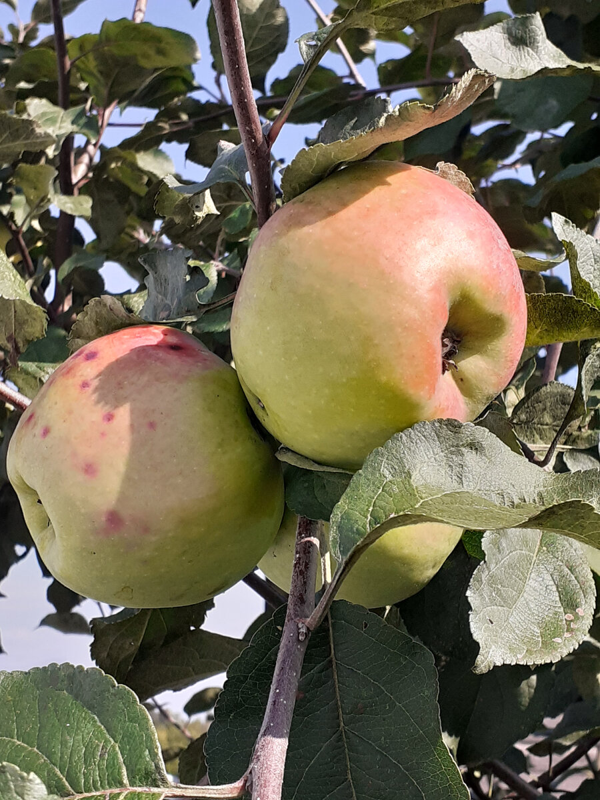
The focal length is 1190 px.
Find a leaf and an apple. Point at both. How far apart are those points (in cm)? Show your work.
Leaf: pixel (375, 131), depth ≈ 30.1 cm
Apple: pixel (375, 311), depth ≈ 29.2 cm
Offset across the image ≈ 4.6 cm
Depth offset = 30.1 - 29.2 = 0.9 cm
Total distance = √(offset across the image² + depth offset²) = √(4.6² + 0.9²) = 4.7 cm
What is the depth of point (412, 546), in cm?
37.8
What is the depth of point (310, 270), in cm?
29.9
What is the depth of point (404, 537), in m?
0.38
